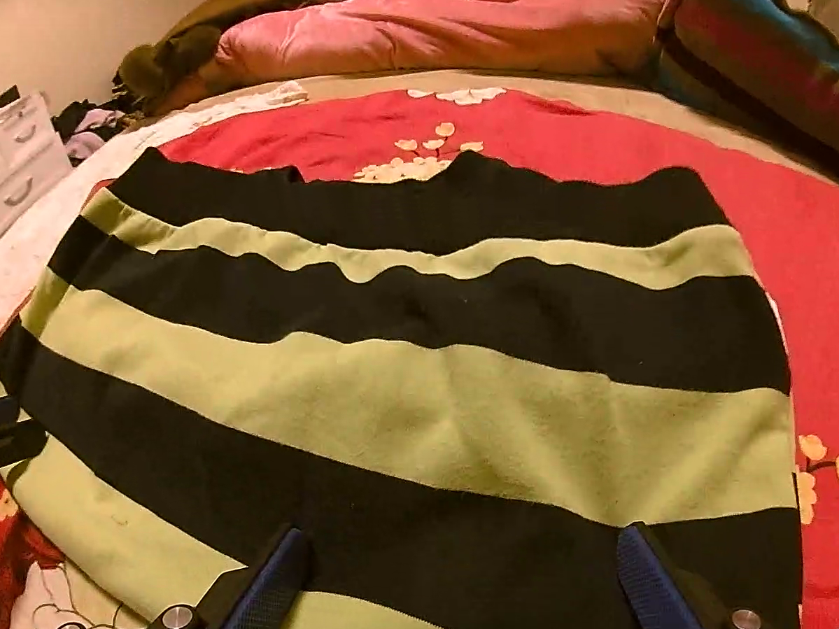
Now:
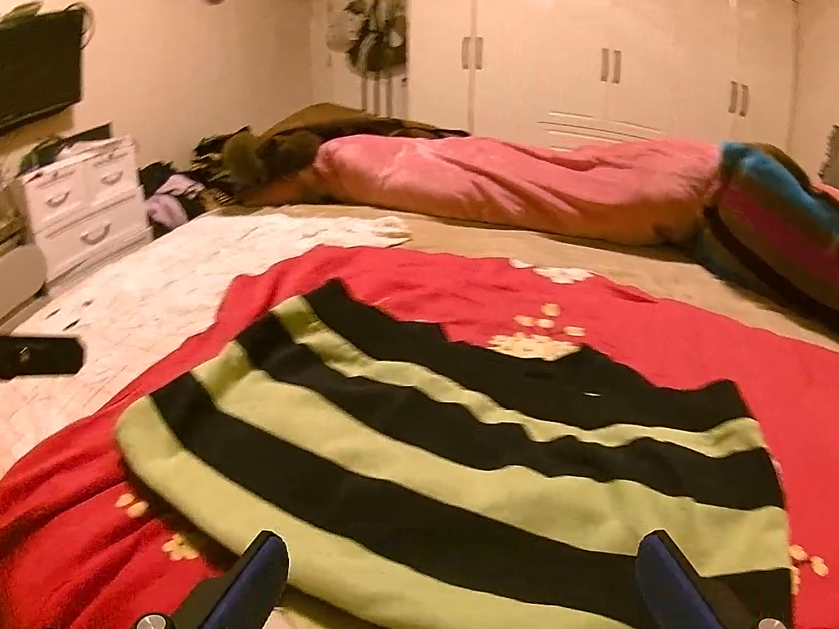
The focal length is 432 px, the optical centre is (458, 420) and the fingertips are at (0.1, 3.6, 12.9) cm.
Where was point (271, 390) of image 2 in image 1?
[76, 300]
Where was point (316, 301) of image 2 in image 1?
[131, 180]
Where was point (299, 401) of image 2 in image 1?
[95, 305]
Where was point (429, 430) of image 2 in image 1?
[214, 299]
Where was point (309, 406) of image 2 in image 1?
[101, 308]
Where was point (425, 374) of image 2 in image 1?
[222, 226]
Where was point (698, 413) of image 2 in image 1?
[638, 224]
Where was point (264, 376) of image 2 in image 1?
[75, 287]
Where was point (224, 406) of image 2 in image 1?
[40, 334]
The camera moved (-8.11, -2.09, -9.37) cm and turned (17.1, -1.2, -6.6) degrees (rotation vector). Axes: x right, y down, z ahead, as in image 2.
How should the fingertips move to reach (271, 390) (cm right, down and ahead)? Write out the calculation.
Match in image 1: (76, 300)
Lens distortion: too large to triangulate
Depth by eye ≈ 28.8 cm
Right of the camera ≈ -13.4 cm
Down from the camera ≈ -2.1 cm
Offset = (right, down, depth) - fingertips = (-13.4, -2.1, 28.8) - (0.1, 3.6, 12.9) = (-13.5, -5.7, 15.9) cm
If I closed now, would that point be between the fingertips? no
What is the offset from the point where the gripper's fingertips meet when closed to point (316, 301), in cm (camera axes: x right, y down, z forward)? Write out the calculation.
Match in image 1: (131, 180)
Lens distortion: too large to triangulate
Depth by eye ≈ 33.0 cm
Right of the camera ≈ -11.6 cm
Down from the camera ≈ -9.7 cm
Offset = (right, down, depth) - fingertips = (-11.6, -9.7, 33.0) - (0.1, 3.6, 12.9) = (-11.7, -13.3, 20.1) cm
If I closed now, would that point be between the fingertips? no
